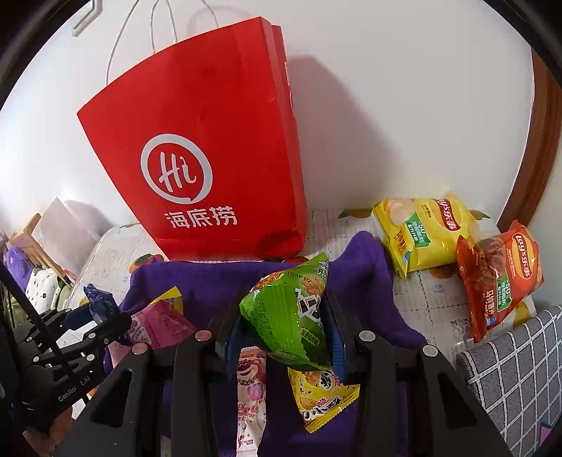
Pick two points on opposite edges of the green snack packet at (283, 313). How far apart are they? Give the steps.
Real size ≈ 3.5 cm
Endpoints: (241, 315), (320, 312)
Size in the image = √((320 − 241)² + (315 − 312)²) = 79 px
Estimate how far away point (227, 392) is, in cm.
16.9
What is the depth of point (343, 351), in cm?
6.7
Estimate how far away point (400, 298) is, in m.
0.224
